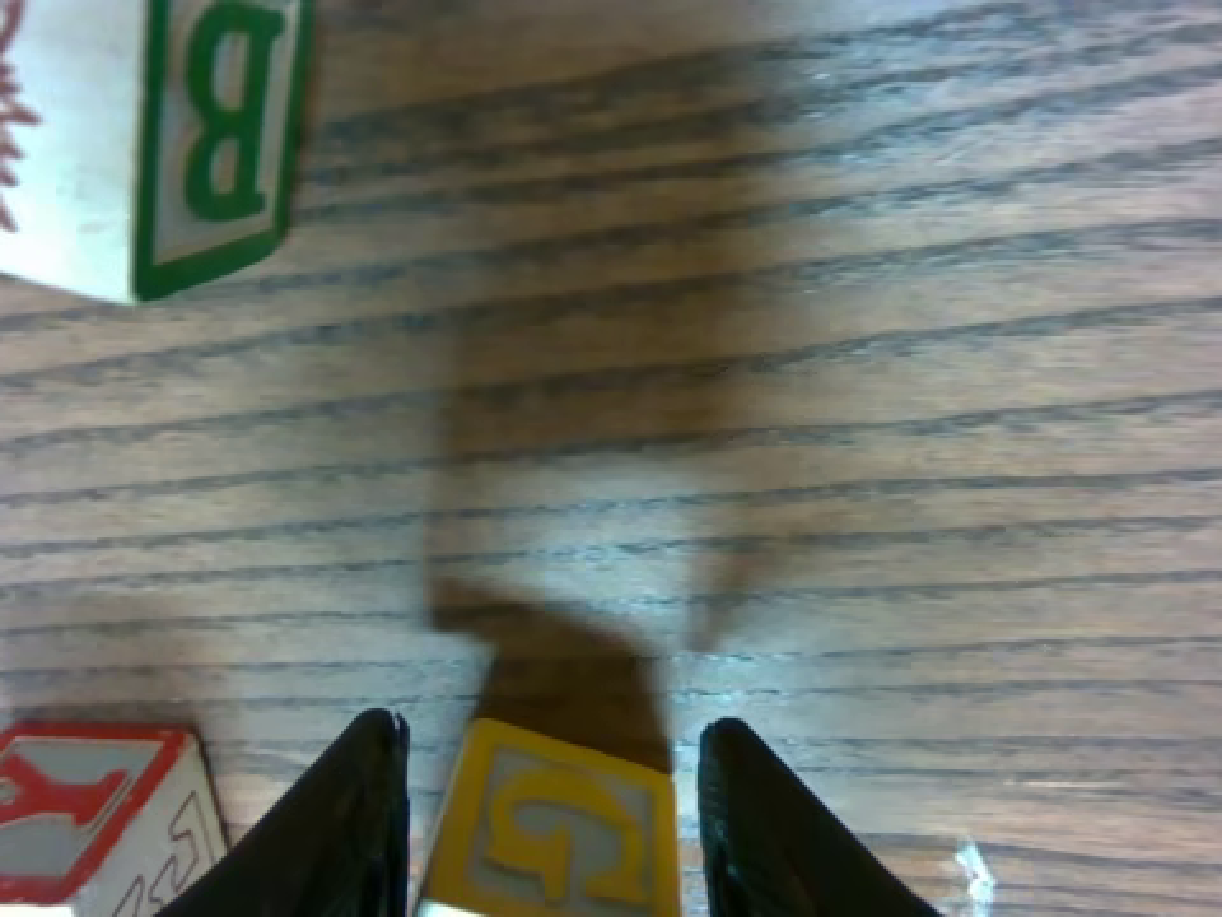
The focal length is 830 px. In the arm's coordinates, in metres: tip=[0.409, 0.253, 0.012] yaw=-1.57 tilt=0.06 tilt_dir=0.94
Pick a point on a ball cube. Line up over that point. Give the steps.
Ball cube: pixel (44, 138)
Spot straight below the gripper: (583, 669)
Gap right in the picture ≈ -0.038 m
Gap up in the picture ≈ 0.067 m
Picture right, in the arm's axes = (cos(yaw), sin(yaw)) = (cos(-1.57), sin(-1.57)) = (0.001, -1.000)
Picture up, in the arm's axes = (-sin(yaw), cos(yaw)) = (1.000, 0.001)
Move = gap right × picture right + gap up × picture up = -0.038 × (0.001, -1.000) + 0.067 × (1.000, 0.001) = (0.067, 0.038) m
Goal = tip + move = (0.409, 0.253) + (0.067, 0.038) = (0.476, 0.291) m
Distance to move = √(0.067² + 0.038²) = 0.077 m
Lined up already (within 0.02 m)? 0.077 ≥ 0.02, so no
